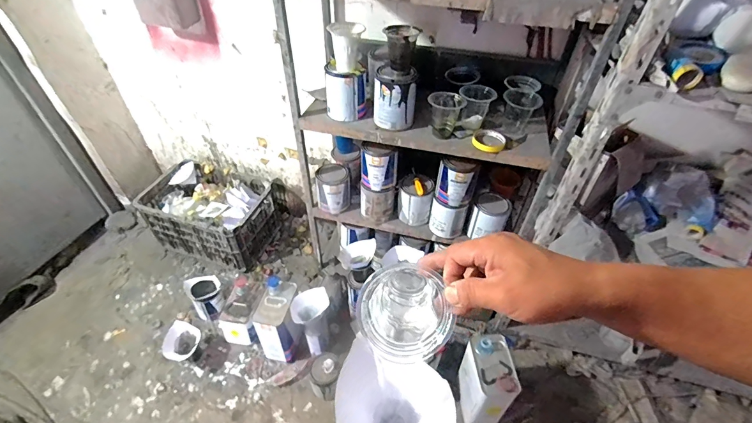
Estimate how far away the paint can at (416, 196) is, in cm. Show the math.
Edge pixels: (416, 174), (416, 226)
Real span ≈ 16.4 cm
Span in the image = 226 - 174 = 52 px
Focal length ≈ 360 px
Distance from the camera = focal length · real span / span in the image = 360 · 16.4 / 52 = 113.5 cm
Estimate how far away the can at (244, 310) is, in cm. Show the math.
Edge pixels: (245, 277), (234, 344)
Real span ≈ 25.0 cm
Span in the image = √((245 - 234)² + (344 - 277)²) = 68 px
Distance from the camera = focal length · real span / span in the image = 360 · 25.0 / 68 = 132.4 cm
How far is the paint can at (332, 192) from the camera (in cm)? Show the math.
Edge pixels: (332, 163), (332, 214)
Real span ≈ 16.3 cm
Span in the image = 214 - 163 = 51 px
Distance from the camera = focal length · real span / span in the image = 360 · 16.3 / 51 = 115.1 cm
